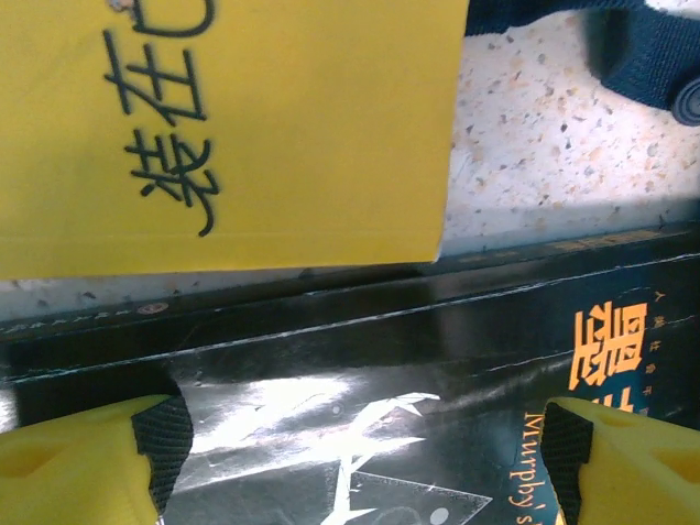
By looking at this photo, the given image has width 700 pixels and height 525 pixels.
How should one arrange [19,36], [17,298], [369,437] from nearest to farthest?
[19,36], [17,298], [369,437]

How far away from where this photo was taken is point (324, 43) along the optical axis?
0.081 m

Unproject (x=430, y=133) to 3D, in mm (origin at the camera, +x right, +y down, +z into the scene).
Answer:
(17, -28, 92)

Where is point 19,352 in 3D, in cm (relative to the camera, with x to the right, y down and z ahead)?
(-6.3, 1.7, 8.1)

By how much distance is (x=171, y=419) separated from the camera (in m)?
0.092

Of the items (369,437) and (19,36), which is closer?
(19,36)

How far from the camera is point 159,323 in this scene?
8.8 cm

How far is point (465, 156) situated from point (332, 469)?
0.087 m

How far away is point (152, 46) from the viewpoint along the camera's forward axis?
7.2cm

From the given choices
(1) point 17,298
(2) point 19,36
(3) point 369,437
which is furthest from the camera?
(3) point 369,437

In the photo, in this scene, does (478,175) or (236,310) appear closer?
(236,310)

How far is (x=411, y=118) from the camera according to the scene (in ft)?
0.296

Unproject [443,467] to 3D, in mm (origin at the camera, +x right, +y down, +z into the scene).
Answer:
(26, 57, 119)

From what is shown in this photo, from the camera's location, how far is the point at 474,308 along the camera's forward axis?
108 mm

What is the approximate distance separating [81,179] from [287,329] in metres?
0.049

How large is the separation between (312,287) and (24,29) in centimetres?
7.1

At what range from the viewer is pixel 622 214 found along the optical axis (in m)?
0.134

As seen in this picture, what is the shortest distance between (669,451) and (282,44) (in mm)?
96

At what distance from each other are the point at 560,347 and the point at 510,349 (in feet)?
0.056

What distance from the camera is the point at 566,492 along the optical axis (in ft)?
0.274

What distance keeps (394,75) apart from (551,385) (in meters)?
0.096

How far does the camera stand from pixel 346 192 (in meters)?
0.090

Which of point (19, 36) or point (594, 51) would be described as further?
point (594, 51)
